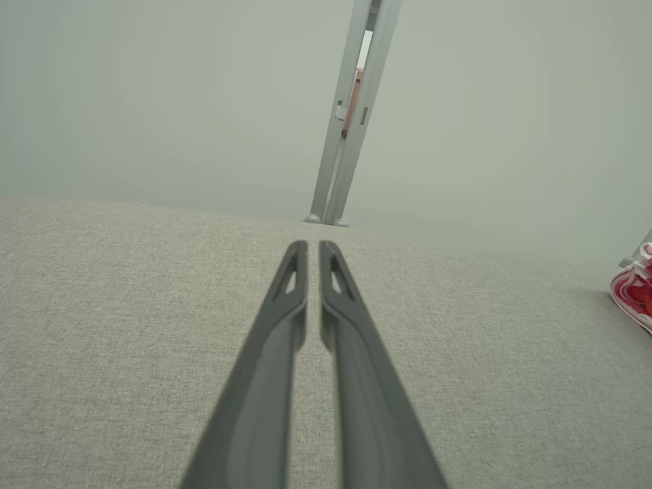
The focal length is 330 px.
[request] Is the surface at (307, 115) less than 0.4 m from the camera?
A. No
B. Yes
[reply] A.
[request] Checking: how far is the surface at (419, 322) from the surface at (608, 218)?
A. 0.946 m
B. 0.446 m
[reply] A.
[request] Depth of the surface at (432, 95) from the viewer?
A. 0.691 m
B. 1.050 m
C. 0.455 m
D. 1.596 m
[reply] A.
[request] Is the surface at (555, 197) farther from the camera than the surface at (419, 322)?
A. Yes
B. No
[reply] A.
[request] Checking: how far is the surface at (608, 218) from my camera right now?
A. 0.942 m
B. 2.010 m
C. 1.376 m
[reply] A.
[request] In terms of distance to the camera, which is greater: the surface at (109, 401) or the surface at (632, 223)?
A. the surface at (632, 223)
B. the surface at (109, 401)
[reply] A.
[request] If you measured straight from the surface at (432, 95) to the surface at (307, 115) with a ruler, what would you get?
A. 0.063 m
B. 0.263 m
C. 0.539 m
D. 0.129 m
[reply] B.
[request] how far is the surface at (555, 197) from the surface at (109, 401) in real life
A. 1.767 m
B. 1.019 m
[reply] B.
